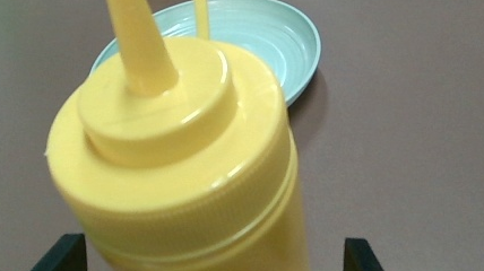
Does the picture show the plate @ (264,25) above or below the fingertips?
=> above
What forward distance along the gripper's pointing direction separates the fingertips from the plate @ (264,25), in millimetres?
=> 269 millimetres
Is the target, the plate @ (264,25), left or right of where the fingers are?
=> right
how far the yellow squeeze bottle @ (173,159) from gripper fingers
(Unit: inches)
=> 3.3 inches
